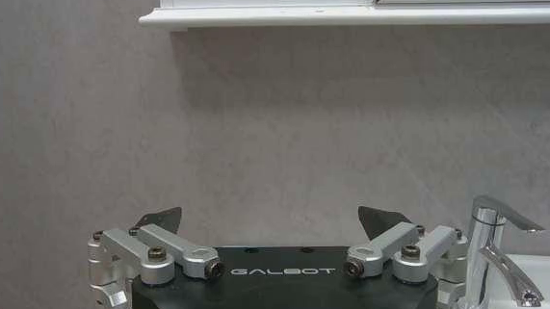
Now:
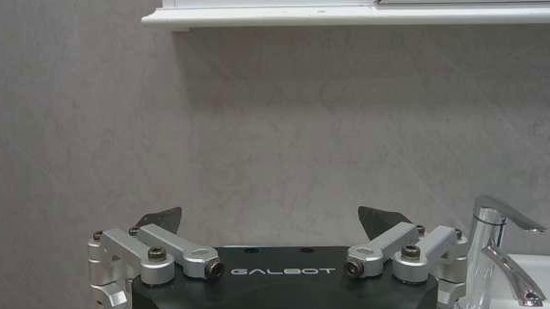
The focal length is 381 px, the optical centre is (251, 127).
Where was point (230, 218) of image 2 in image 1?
[229, 219]
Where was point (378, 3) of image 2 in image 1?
[376, 3]
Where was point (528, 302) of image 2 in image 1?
[526, 303]
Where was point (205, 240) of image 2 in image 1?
[205, 240]
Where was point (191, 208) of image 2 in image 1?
[190, 208]
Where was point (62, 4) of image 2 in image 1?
[59, 4]
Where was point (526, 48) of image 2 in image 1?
[524, 48]
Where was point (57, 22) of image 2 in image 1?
[55, 22]
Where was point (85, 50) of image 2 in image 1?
[83, 50]
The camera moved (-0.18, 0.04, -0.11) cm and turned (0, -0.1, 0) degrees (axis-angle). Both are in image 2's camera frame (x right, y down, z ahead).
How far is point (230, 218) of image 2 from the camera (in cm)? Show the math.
Same point in image 1: (229, 219)
Lens distortion: small
Without the rotation = (229, 219) rotated by (0, 0.1, 0) degrees = (230, 219)
Parallax in y = 219 - 218 = 1 px, too small to triangulate
Depth by eye ≈ 66.3 cm
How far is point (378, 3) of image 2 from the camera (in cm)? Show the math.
Same point in image 1: (376, 3)
Lens distortion: small
Without the rotation = (376, 3) rotated by (0, 0.1, 0) degrees = (377, 3)
Parallax in x = 377 - 378 = -1 px, too small to triangulate
Depth by eye ≈ 46.9 cm
